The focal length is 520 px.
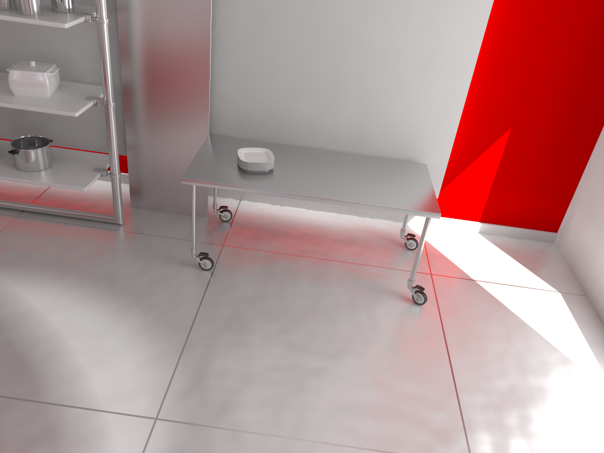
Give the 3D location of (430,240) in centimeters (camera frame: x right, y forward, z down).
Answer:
(101, 412, 11)

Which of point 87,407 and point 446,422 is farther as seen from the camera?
point 446,422

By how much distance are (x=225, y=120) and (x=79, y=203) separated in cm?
133

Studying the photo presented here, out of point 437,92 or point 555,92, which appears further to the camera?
point 555,92

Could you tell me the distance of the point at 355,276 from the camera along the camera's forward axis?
361cm

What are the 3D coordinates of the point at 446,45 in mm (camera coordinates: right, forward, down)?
(912, 3308, -1143)

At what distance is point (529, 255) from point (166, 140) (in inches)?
114

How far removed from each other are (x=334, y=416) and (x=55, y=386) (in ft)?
4.52

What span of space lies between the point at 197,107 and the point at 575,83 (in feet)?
8.65

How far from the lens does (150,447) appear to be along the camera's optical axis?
2340 mm

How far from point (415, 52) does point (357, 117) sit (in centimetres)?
56

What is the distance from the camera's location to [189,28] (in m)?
3.31

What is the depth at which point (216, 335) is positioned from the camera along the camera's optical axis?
2.97 metres

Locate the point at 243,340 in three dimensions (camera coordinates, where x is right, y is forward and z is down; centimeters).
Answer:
(-33, 297, 65)

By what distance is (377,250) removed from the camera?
12.8 feet

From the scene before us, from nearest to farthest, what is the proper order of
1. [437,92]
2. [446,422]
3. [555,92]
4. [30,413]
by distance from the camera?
1. [30,413]
2. [446,422]
3. [437,92]
4. [555,92]

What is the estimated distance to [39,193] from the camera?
4.07 metres

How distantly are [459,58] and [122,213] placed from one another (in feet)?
8.33

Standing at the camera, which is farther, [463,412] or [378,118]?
[378,118]

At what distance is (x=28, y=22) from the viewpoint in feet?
9.43

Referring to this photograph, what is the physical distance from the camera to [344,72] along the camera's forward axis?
11.3 feet

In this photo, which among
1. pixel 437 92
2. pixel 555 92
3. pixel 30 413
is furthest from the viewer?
pixel 555 92

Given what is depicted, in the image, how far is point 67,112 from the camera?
10.3 ft
